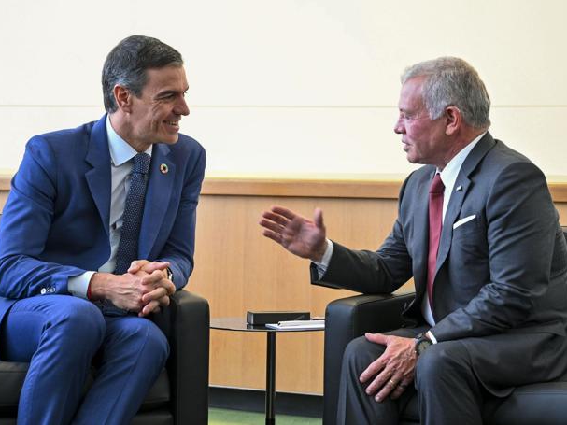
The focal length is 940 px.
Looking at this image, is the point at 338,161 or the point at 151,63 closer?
the point at 151,63

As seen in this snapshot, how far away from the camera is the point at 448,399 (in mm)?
2474

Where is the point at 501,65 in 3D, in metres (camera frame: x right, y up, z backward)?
(0.97, 0.65, -4.20)

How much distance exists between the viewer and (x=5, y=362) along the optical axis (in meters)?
2.75

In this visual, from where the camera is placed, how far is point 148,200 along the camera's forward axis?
122 inches

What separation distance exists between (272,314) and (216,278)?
37.4 inches

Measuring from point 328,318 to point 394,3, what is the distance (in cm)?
200

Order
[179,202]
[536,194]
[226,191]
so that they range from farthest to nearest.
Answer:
[226,191], [179,202], [536,194]

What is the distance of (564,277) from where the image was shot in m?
2.83

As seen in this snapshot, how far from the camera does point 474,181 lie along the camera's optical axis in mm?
2815

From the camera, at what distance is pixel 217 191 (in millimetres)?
4166

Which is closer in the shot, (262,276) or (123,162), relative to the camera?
(123,162)

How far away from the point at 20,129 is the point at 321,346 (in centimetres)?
195

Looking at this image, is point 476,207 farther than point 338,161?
No

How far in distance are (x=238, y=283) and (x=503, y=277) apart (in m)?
1.75

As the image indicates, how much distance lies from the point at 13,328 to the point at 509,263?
4.85 ft

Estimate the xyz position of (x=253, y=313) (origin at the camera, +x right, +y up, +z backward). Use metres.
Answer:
(-0.10, -0.35, -3.29)

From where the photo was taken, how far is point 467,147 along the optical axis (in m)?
2.90

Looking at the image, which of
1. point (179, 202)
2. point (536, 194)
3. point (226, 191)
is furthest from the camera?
point (226, 191)

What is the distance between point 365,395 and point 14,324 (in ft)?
3.53

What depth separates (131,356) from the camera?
270 centimetres

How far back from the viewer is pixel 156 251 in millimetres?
3143

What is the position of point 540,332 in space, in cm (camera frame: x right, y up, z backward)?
(74, -34, -272)
